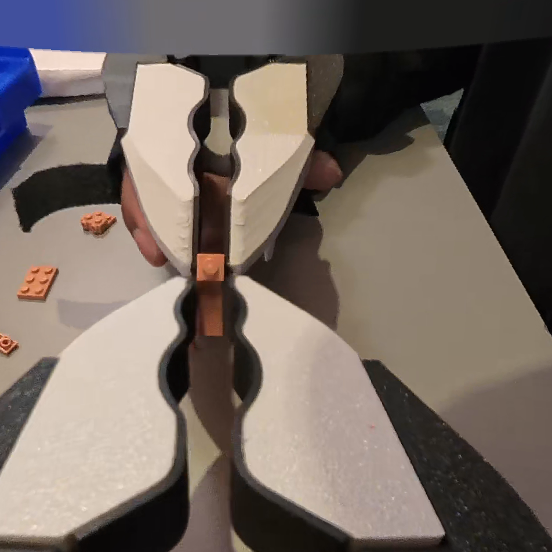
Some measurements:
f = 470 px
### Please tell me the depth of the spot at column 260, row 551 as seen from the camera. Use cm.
7.0 cm

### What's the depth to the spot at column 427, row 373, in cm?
23.0 cm

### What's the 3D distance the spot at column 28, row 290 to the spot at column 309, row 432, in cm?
22.1 cm

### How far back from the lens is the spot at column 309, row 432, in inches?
3.1 in

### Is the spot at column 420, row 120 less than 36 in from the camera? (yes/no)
yes

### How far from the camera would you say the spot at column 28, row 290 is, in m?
0.244 m

